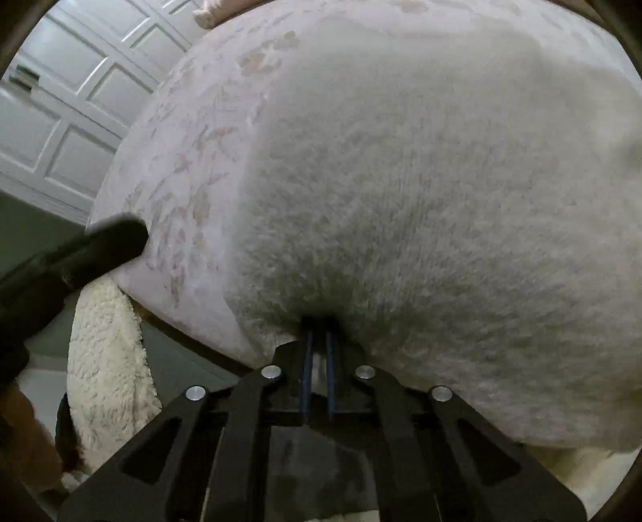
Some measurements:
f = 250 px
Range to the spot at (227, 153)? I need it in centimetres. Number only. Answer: 20.6
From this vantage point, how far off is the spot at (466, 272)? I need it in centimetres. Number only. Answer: 6.3
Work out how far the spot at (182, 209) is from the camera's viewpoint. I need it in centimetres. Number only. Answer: 20.9
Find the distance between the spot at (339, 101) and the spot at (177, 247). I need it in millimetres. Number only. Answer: 187
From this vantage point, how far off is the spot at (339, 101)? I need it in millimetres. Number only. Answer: 85
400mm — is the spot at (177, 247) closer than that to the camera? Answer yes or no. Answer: yes
